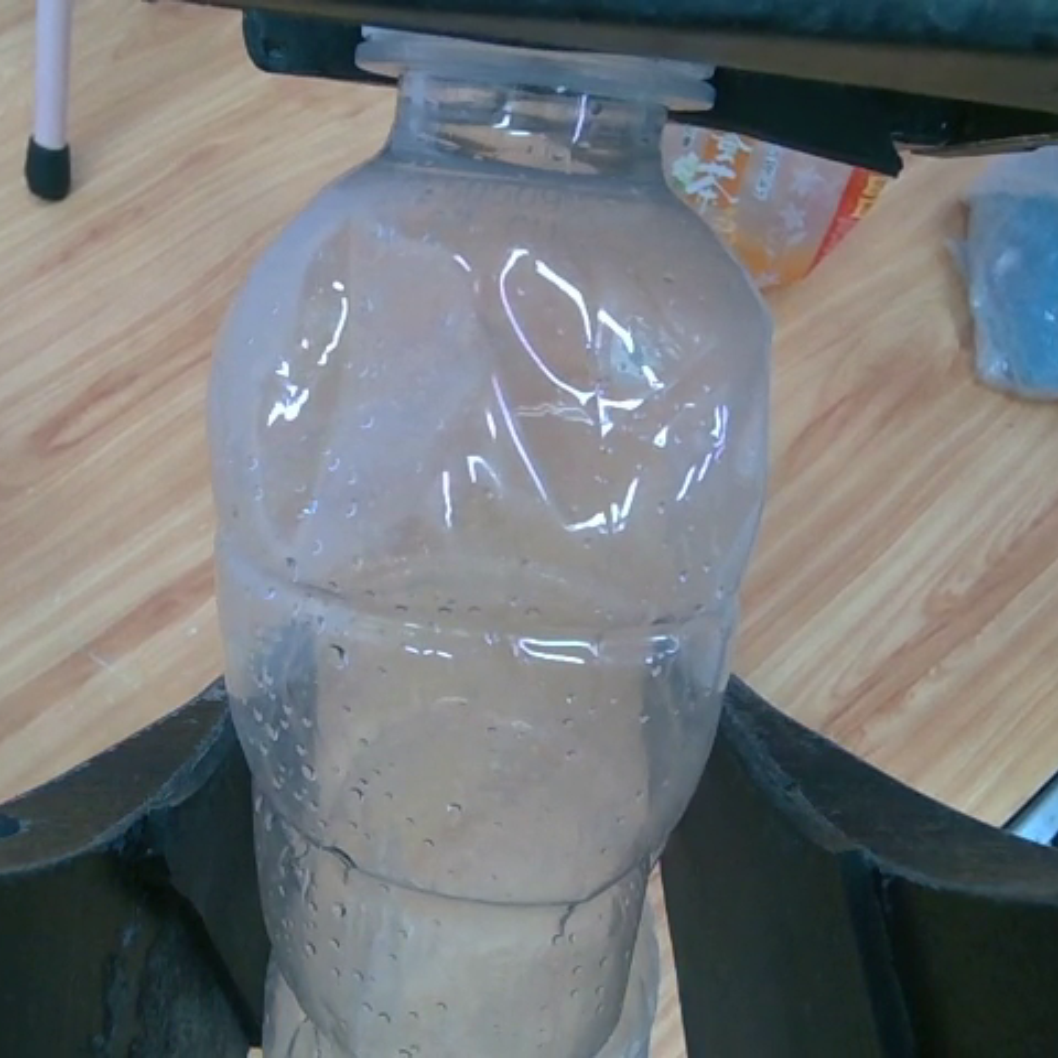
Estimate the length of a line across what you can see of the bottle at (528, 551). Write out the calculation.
True size: about 5.0 cm
Endpoints: (219, 541), (745, 558)
Size in pixels = sqrt((745 - 219)^2 + (558 - 541)^2) = 526 px
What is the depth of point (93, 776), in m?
0.090
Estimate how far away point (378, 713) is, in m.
0.088
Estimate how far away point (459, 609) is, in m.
0.084
